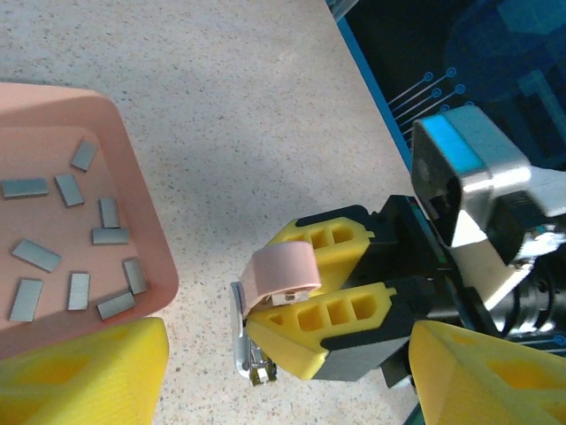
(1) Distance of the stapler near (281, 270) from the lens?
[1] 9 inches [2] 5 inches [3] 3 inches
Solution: [2] 5 inches
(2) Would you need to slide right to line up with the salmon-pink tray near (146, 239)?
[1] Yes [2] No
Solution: [2] No
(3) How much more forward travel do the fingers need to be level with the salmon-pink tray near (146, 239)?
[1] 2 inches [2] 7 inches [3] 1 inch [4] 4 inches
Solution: [2] 7 inches
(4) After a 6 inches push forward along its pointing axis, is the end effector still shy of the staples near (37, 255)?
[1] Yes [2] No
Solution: [2] No
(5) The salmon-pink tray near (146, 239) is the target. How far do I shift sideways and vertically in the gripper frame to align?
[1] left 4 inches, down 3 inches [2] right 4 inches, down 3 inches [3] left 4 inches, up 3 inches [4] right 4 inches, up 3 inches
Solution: [1] left 4 inches, down 3 inches
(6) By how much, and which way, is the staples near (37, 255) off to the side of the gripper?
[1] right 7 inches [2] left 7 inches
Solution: [2] left 7 inches
